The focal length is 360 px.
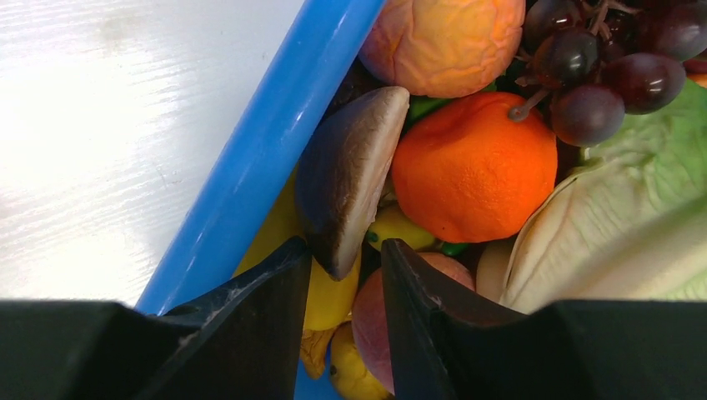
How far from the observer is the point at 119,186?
0.631 feet

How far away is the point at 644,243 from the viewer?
0.426 ft

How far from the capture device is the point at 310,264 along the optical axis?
0.14 metres

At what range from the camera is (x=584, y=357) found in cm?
3.0

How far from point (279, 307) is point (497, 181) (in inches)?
3.86

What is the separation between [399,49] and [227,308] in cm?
11.1

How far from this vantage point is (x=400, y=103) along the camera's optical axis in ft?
0.37

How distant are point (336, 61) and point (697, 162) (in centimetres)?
15.4

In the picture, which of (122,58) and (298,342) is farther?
(122,58)

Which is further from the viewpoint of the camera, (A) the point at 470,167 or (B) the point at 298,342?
(A) the point at 470,167

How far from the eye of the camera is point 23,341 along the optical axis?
0.03 meters

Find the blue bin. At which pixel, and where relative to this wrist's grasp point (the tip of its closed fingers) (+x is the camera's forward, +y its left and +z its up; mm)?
(267, 158), offset (-53, 20, 29)

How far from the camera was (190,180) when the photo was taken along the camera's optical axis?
0.20 metres

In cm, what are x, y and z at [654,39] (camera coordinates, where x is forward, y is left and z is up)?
(11.8, -10.1, 5.3)

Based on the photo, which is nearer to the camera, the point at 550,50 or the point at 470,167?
the point at 550,50

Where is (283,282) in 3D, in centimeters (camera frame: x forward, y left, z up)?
(9.6, 1.8, -2.2)

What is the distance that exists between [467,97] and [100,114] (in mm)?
182

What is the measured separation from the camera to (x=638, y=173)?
14.6cm
